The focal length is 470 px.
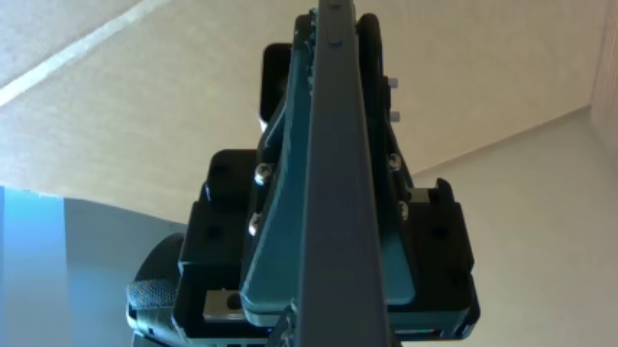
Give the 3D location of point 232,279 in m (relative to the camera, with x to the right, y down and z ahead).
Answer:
(-0.026, 0.036, 0.164)

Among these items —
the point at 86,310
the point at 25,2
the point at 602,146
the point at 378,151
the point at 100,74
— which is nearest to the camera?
the point at 378,151

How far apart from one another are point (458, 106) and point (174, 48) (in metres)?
0.44

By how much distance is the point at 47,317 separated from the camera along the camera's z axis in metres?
2.83

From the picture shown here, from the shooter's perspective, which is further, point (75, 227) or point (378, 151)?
point (75, 227)

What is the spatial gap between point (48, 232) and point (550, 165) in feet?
10.26

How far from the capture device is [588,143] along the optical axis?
2.919ft

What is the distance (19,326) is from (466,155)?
281.3 cm

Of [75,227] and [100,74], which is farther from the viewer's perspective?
[75,227]

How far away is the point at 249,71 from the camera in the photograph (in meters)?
0.52

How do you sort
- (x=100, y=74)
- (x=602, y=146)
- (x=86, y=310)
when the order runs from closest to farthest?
1. (x=100, y=74)
2. (x=602, y=146)
3. (x=86, y=310)

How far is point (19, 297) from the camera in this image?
113.75 inches

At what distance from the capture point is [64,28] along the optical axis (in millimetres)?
410

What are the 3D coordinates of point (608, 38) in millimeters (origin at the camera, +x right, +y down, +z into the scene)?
(400, -181, 584)

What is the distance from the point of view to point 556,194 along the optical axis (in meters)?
0.90

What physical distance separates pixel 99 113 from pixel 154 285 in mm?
352

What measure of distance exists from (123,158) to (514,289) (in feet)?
2.44

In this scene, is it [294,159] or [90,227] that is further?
[90,227]

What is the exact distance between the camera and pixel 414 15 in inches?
19.35

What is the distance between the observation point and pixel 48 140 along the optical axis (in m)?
0.56

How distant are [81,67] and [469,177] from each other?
0.78 metres

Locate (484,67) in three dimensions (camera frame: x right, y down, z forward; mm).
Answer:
(242, -147, 623)

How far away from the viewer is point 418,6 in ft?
1.57
